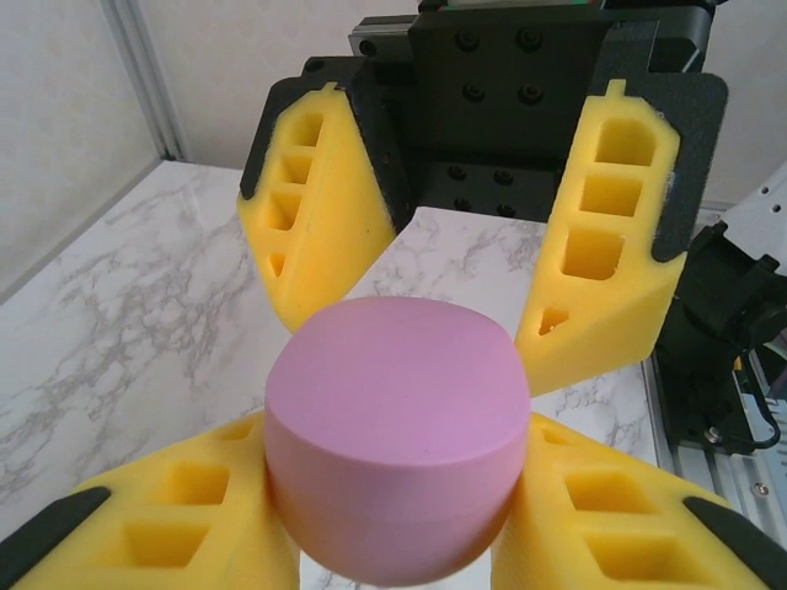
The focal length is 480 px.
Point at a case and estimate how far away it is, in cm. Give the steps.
Pixel: (394, 430)
Opposite edges: (264, 441), (525, 441)
Size in the image = 525 − 264 = 261 px
Physical size ≈ 3.8 cm
Depth = focal length × physical size ÷ size in the image = 480 × 3.8 ÷ 261 = 7.0 cm
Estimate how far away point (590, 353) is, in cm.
9.2
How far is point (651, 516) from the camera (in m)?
0.062
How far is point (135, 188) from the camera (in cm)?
72.0
